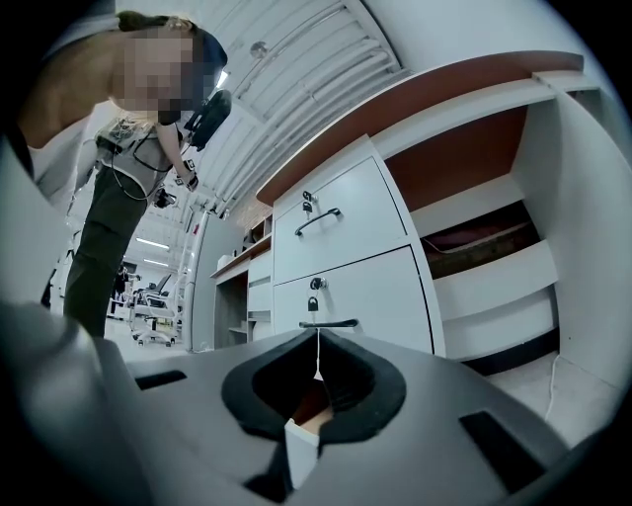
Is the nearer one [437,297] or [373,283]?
[373,283]

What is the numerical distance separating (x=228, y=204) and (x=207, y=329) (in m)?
2.56

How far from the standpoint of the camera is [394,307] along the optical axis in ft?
0.57

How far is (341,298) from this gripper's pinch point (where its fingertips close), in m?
0.13

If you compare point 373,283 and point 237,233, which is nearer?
point 373,283

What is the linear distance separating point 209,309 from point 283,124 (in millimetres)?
2337

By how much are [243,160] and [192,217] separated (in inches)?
92.06

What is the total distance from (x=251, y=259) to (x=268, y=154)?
6.344 feet

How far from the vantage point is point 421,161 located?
0.995ft

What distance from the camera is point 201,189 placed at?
102.03 inches

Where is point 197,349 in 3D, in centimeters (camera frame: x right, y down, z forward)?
(-109.0, 86.5, 97.5)

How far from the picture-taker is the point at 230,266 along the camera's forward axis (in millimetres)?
906

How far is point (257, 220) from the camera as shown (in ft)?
6.11

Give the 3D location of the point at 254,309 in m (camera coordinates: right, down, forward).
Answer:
(-0.303, 0.268, 0.647)

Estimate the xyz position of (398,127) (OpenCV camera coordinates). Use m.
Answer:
(0.167, -0.262, 0.234)

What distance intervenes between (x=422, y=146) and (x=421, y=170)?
0.322 ft

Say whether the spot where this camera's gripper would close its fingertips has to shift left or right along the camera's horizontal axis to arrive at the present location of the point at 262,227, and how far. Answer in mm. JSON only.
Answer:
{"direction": "left", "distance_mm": 585}

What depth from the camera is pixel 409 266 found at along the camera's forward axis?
0.569 feet

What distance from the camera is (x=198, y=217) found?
3.12m

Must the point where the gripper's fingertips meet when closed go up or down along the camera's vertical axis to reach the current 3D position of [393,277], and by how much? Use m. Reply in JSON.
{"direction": "up", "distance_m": 0.021}

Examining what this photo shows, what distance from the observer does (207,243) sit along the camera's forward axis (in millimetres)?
1403

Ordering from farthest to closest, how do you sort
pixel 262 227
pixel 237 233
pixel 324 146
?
pixel 237 233
pixel 262 227
pixel 324 146

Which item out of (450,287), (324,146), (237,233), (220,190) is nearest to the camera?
(324,146)

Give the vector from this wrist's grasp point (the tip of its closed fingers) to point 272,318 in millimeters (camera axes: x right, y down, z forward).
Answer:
(-103, 102, 220)

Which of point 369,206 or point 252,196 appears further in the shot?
point 252,196

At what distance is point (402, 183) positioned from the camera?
15.67 inches

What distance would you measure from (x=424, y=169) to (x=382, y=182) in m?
0.24
